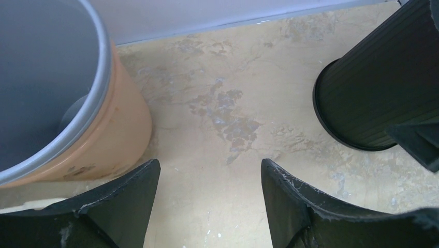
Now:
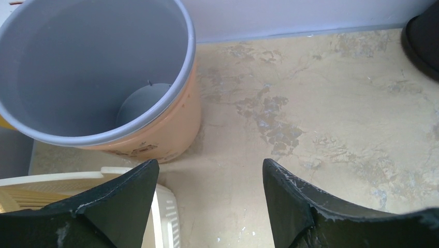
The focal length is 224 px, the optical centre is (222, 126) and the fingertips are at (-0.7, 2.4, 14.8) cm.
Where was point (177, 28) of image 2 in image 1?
[88, 28]
